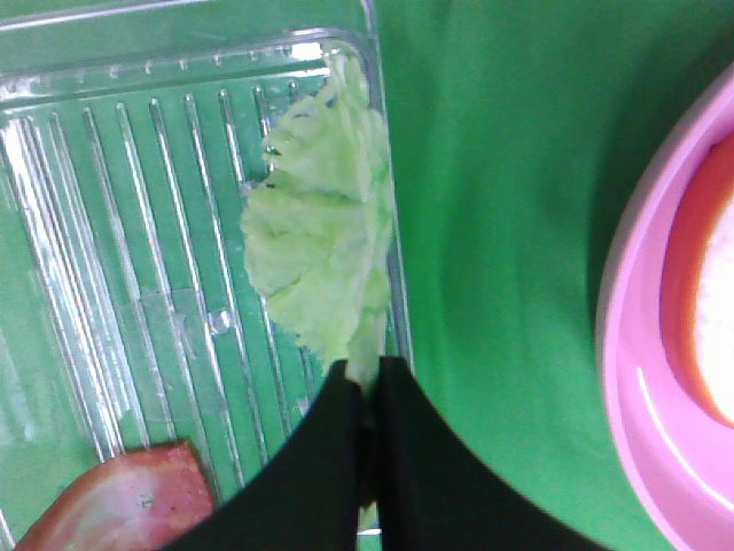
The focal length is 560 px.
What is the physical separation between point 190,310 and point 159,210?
3.6 cm

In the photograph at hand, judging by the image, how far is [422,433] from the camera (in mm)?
87

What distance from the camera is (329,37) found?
168 mm

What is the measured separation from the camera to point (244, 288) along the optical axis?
0.195m

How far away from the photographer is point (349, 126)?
0.550 feet

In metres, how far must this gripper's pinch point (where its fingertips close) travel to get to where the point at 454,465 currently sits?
0.045

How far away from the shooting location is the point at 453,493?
7.1 cm

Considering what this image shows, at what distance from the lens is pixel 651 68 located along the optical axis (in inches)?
6.55

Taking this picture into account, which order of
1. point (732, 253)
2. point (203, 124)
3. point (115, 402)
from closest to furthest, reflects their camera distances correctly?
1. point (732, 253)
2. point (203, 124)
3. point (115, 402)

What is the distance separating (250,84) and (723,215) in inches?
5.49

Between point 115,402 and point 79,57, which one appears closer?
point 79,57

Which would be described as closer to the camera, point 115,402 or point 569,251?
point 569,251

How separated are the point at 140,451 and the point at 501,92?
18.2 cm

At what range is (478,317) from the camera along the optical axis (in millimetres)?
193

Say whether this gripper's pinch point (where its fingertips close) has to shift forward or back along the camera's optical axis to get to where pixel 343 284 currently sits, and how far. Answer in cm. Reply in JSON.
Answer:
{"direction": "forward", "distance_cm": 6.0}

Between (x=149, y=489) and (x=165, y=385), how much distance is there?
4.4 centimetres

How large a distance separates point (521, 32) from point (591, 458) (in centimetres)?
14.9

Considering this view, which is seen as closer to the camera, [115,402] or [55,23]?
[55,23]

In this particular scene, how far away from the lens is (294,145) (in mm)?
173

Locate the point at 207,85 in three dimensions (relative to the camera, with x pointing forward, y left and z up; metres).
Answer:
(0.175, 0.048, 0.051)

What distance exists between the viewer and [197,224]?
189 mm

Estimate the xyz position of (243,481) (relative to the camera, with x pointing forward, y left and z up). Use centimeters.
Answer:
(21.9, 4.7, -8.9)

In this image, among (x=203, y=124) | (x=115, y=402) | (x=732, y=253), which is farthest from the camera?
(x=115, y=402)

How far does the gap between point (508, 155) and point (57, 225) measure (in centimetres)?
15.0

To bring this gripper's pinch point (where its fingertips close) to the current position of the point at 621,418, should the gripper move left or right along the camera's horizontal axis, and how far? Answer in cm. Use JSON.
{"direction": "right", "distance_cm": 7.3}

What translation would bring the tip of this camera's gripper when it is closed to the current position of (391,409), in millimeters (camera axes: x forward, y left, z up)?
(-26, -5, 5)

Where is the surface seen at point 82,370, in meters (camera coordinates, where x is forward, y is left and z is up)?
(0.208, 0.103, -0.044)
